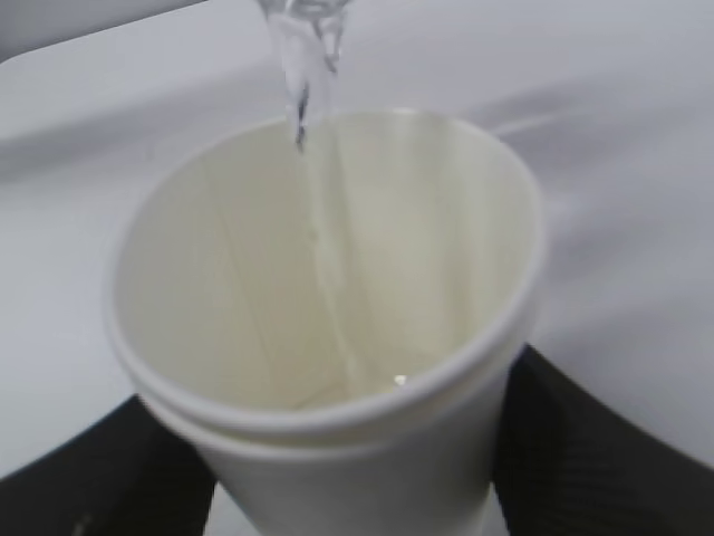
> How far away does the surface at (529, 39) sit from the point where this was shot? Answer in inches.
Approx. 15.9 in
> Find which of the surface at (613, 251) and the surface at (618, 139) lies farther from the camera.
The surface at (618, 139)
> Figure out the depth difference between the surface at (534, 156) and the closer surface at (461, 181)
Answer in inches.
Approx. 7.4 in
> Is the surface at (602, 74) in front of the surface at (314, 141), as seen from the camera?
No
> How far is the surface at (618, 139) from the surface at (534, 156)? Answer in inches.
Approx. 1.7 in
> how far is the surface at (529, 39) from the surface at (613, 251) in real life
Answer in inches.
Approx. 9.1 in
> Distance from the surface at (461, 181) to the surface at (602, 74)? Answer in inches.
Approx. 11.3 in
